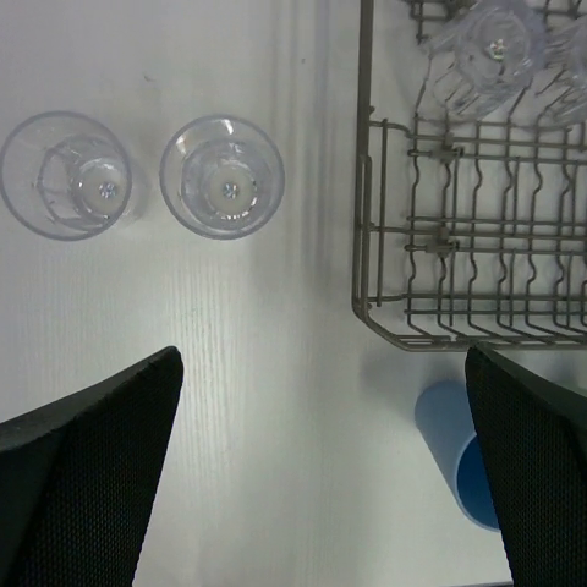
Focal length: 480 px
Which way should a virtual pan shift the view, left or right, so that the blue cup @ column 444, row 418 drifts toward the centre?
right
With x growing to the right, is centre_x minus the blue cup's x greater than zero?
no
